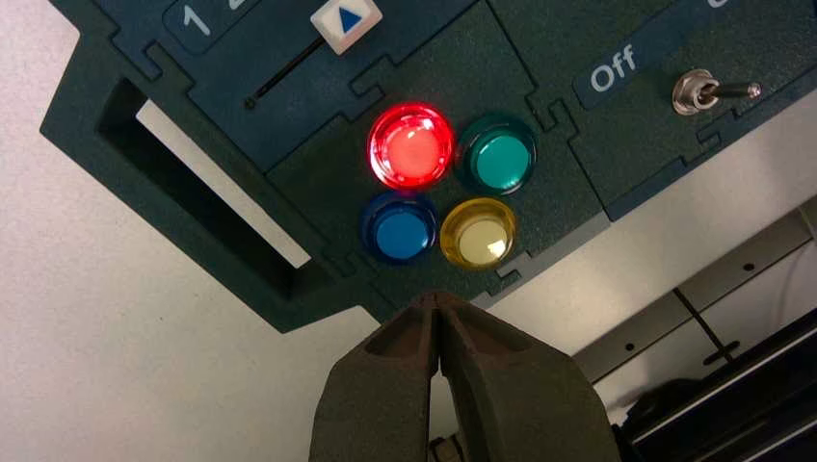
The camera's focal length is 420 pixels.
Question: Give the depth of the red button relative to the camera. Measure in mm.
Answer: roughly 149 millimeters

Question: I'm about to grab the red button. How wide is it (mm)?
Answer: roughly 31 millimeters

